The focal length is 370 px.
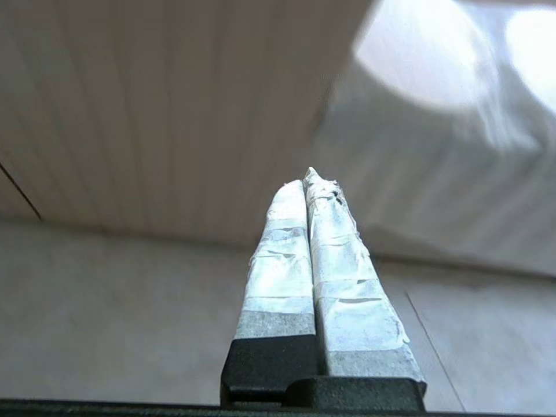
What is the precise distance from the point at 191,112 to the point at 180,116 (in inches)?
0.65

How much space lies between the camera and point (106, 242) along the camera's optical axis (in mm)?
788

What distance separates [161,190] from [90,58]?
0.875ft

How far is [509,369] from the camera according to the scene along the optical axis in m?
0.88

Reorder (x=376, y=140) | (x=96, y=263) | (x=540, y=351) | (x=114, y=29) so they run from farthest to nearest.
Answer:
(x=540, y=351)
(x=96, y=263)
(x=376, y=140)
(x=114, y=29)

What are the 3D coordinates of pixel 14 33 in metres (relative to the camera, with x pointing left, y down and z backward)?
(0.247, -0.163, -0.342)

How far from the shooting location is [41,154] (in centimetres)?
51.9

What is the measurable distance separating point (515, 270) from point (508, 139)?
0.62 metres

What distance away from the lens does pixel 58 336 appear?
68.9cm

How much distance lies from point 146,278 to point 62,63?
50.2cm

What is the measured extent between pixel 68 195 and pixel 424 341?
2.650 ft

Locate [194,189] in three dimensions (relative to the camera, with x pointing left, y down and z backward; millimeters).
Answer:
(134, -30, -596)

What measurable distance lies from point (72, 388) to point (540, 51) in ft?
3.13

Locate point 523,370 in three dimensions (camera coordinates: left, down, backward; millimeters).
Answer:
(-593, 391, -888)

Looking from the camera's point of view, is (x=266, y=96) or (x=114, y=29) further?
(x=266, y=96)

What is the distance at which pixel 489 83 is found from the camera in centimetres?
51.8

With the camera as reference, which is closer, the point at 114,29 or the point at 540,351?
the point at 114,29

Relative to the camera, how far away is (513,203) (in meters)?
0.61

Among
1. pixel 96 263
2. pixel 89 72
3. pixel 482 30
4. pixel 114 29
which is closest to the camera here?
pixel 114 29

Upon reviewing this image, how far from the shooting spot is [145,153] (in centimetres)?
51.1

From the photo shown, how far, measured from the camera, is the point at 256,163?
1.723 feet

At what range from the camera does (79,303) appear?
72.4cm

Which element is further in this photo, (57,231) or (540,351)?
(540,351)
